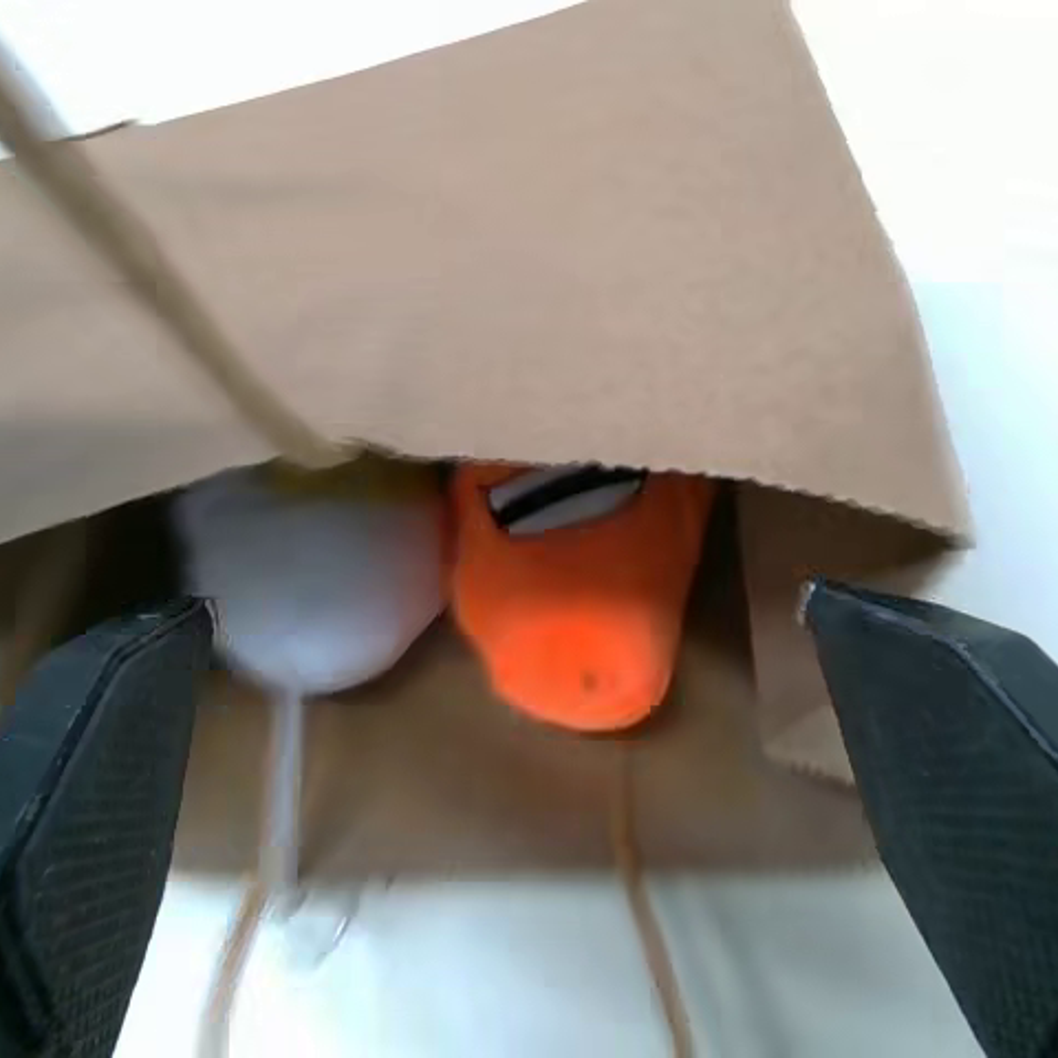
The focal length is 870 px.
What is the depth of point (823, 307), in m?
0.133
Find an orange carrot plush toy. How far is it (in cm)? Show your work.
Location: (578, 556)
Opposite edges: (454, 586), (684, 607)
Size in pixels = √((684 − 454)² + (607 − 586)²) = 231 px
Actual size ≈ 4.8 cm
Depth = focal length × actual size ÷ size in pixels = 870 × 4.8 ÷ 231 = 18.1 cm
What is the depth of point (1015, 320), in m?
0.238
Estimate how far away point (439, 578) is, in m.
0.196
